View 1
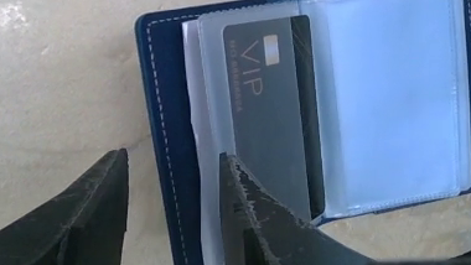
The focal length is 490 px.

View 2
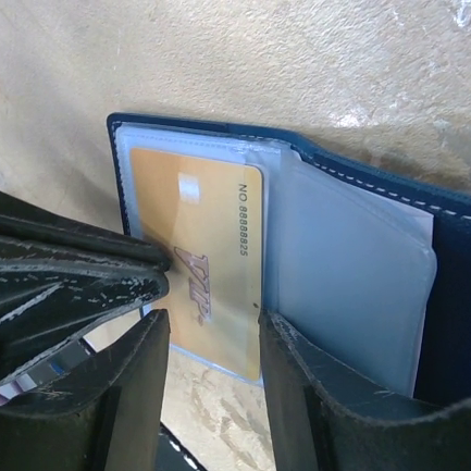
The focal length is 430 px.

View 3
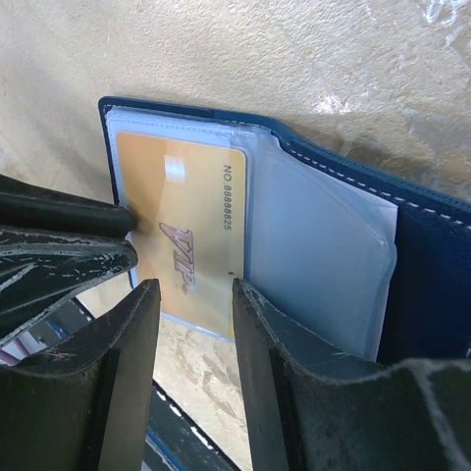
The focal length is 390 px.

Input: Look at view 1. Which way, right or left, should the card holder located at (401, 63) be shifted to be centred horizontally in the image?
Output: left
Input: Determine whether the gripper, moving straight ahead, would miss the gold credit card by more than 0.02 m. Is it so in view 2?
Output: yes
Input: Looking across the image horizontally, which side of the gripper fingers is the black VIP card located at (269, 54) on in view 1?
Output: right
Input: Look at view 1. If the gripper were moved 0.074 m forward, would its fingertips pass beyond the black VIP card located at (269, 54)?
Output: yes
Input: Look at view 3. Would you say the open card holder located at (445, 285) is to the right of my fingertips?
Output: yes
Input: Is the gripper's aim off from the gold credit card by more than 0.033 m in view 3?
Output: no
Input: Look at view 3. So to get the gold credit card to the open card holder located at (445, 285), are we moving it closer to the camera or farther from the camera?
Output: closer
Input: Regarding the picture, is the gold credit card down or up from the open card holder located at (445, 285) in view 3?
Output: up
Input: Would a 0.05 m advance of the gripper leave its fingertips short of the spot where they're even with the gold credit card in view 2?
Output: no
